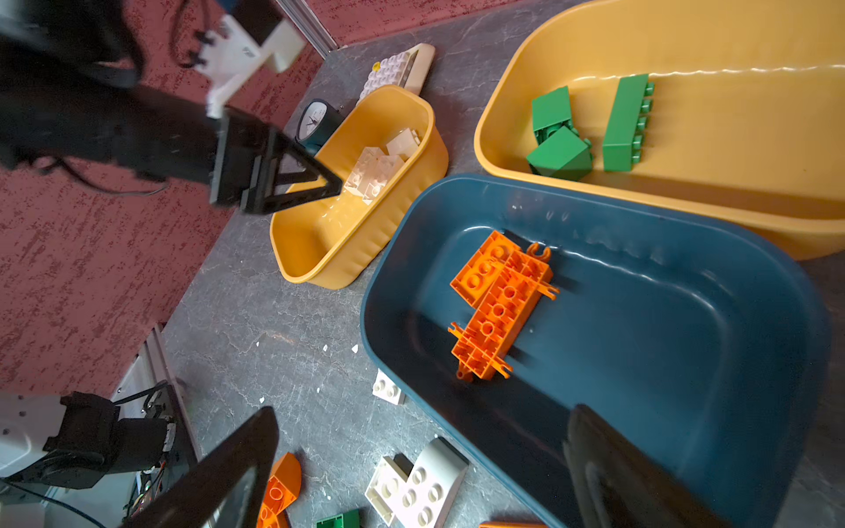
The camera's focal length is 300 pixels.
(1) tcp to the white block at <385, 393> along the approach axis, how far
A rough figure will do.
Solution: About 13 cm.
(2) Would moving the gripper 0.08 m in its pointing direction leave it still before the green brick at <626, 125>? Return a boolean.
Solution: true
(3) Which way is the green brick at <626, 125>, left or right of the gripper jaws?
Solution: Pretty sure it's right.
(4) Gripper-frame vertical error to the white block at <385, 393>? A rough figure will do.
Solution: The TCP, moving up or down in the gripper's frame to center on the white block at <385, 393>, needs to go 14 cm down.
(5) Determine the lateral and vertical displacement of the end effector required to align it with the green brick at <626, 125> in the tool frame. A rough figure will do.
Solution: Move the gripper 16 cm to the right and 7 cm up.
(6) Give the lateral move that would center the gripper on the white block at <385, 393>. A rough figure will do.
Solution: From here, 3 cm to the left.
